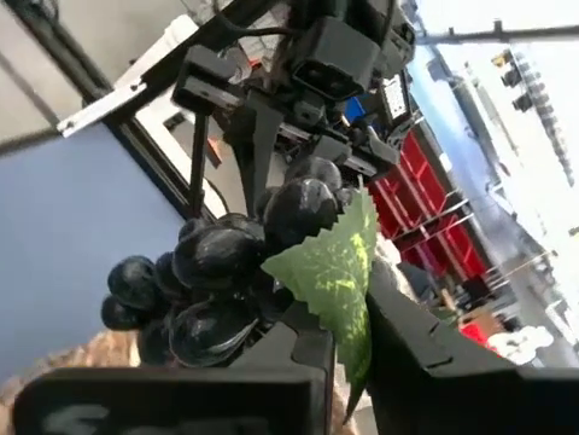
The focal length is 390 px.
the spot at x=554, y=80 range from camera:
3.6 metres
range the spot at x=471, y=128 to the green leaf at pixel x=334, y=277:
5.1 metres
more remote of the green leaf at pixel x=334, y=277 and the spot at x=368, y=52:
the spot at x=368, y=52
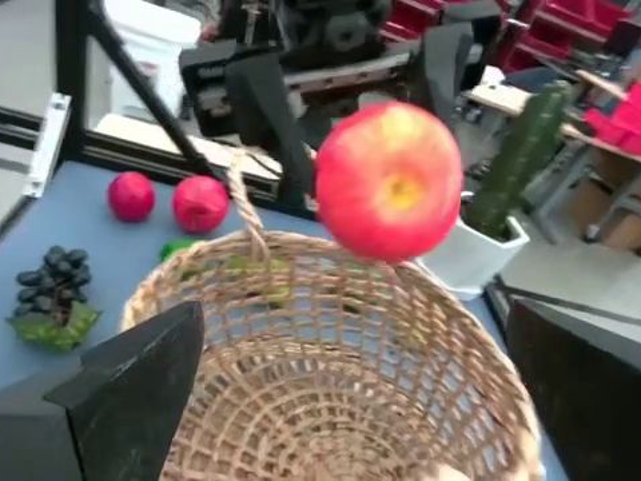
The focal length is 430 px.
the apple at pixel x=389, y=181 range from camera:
0.2 metres
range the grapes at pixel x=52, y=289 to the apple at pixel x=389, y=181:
0.4 metres
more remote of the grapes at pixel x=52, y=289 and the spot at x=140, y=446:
the grapes at pixel x=52, y=289
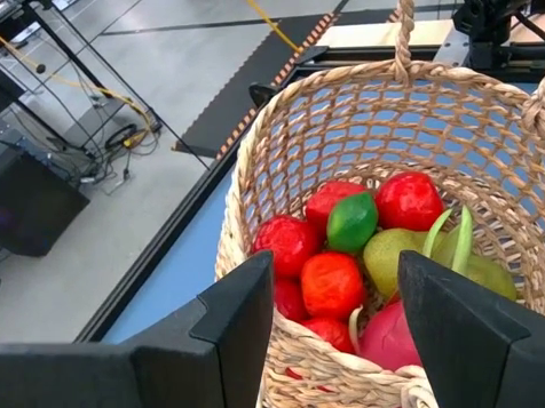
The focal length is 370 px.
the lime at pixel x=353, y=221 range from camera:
0.4 metres
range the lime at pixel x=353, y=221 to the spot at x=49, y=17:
3.4 metres
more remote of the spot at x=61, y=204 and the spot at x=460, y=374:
the spot at x=61, y=204
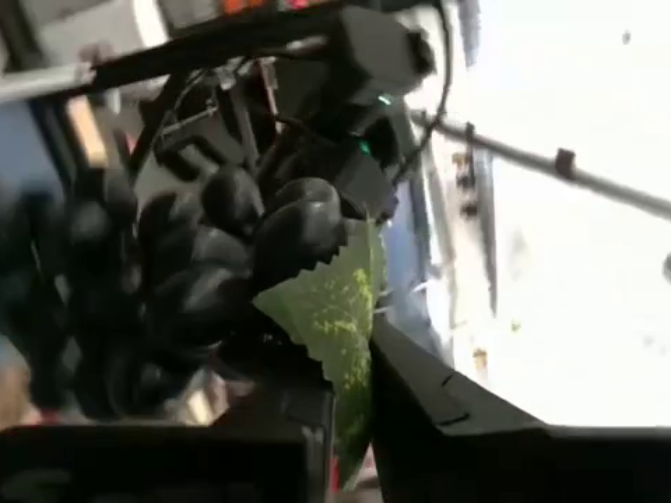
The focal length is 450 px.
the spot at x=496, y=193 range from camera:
4.4 metres
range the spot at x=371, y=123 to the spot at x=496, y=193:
4.3 metres
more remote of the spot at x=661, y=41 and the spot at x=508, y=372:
the spot at x=508, y=372
